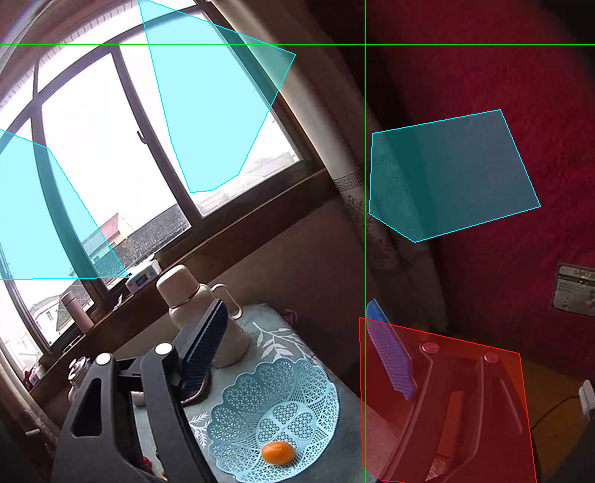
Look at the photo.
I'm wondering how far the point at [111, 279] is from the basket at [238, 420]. 771 mm
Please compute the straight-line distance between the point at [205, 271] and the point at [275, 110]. 695 mm
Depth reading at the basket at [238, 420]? 285 mm
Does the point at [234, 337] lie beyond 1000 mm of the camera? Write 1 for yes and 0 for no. 0
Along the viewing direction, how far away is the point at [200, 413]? 339 mm
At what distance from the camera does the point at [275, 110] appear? 846 mm
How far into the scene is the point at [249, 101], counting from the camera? 839 mm
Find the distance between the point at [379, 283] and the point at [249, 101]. 983 mm
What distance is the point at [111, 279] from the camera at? 690 mm
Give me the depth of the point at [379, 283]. 953 mm
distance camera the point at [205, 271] 704 mm
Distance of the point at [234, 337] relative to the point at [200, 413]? 201 mm
